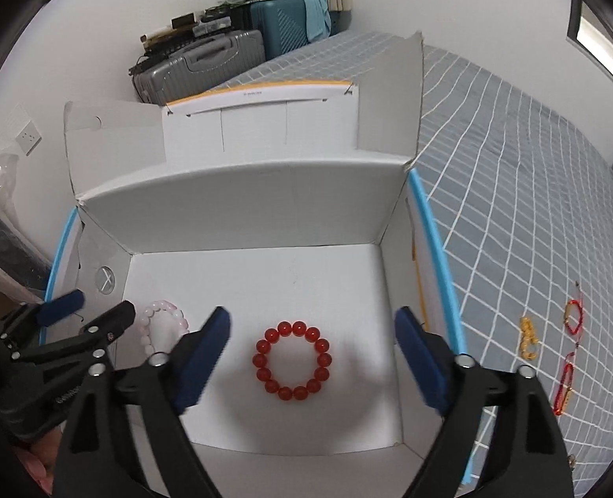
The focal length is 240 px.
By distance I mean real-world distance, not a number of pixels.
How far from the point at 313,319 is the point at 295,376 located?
59mm

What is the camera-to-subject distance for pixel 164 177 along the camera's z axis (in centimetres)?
17.0

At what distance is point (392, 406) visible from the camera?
0.185 metres

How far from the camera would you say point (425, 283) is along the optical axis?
5.82 inches

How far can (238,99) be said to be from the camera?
1.091 feet

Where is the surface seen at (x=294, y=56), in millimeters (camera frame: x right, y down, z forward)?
(-49, -660, 642)

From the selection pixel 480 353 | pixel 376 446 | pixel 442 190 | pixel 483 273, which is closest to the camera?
pixel 376 446

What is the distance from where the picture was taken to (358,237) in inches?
10.11

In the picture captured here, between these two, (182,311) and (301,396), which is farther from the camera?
(182,311)

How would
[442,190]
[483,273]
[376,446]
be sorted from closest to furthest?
[376,446] → [483,273] → [442,190]

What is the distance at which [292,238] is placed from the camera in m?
0.256

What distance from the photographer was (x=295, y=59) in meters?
0.628

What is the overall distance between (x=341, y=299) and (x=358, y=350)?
56 mm

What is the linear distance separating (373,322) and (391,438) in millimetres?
124

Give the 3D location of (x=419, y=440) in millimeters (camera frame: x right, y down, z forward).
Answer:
(88, 154, 133)

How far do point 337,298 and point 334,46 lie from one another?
92.7cm

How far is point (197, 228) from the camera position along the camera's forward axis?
234mm

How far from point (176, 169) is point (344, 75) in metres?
0.618

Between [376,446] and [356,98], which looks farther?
[356,98]

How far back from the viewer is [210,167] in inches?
6.67

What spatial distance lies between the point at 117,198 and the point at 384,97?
297 millimetres

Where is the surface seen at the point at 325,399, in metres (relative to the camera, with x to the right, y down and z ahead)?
(0.017, 0.139, 0.193)

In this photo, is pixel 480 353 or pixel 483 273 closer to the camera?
pixel 480 353
